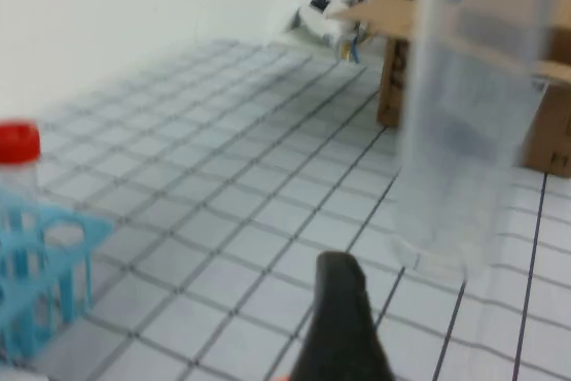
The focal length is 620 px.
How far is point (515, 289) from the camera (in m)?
0.42
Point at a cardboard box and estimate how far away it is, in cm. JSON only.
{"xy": [389, 14], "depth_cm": 66.0}
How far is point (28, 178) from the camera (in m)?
0.34
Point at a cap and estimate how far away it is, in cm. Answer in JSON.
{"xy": [11, 141], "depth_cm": 32.7}
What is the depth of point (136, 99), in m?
0.71
